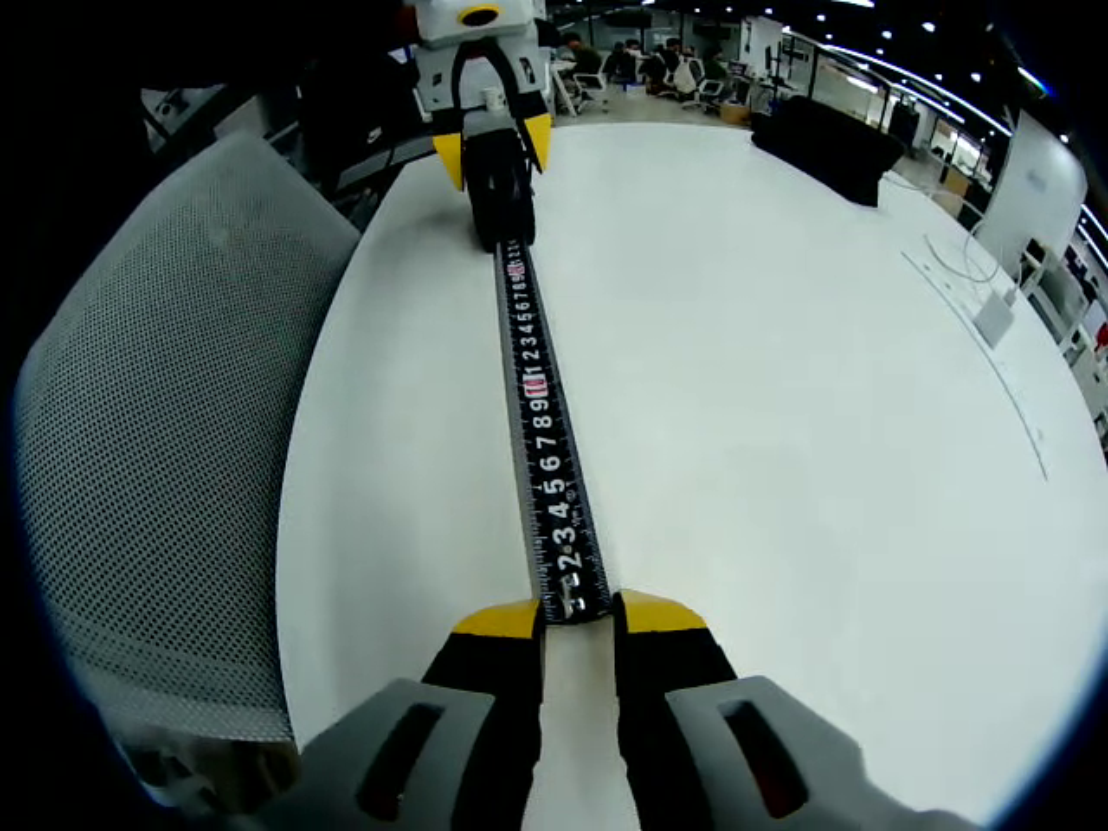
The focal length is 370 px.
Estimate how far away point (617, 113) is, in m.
2.756
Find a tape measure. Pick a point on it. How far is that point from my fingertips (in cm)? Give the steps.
Where the fingertips would meet: pixel (579, 594), depth ≈ 12.5 cm
Tape measure: pixel (575, 596), depth ≈ 11.9 cm
Forward = object depth - fingertip depth = 11.9 - 12.5 = -0.6 cm
Right of the fingertips ≈ -0.2 cm
Down from the fingertips ≈ -0.2 cm
Total distance = √(forward² + right² + down²) = √((-0.6)² + (-0.2)² + (-0.2)²) = 0.7 cm
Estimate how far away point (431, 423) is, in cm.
17.5
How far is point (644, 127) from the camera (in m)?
0.449
